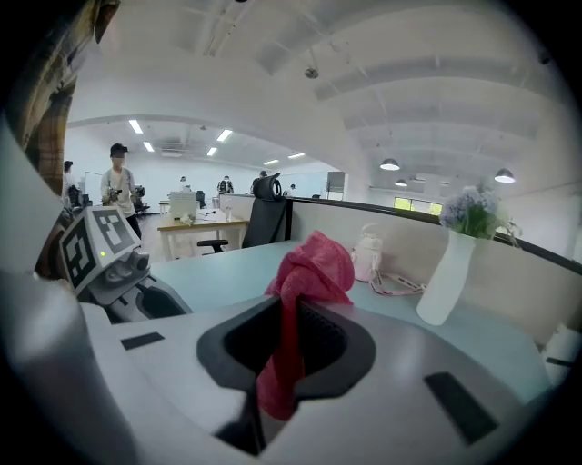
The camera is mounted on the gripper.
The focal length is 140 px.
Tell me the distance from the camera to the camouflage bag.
No camouflage bag in this image
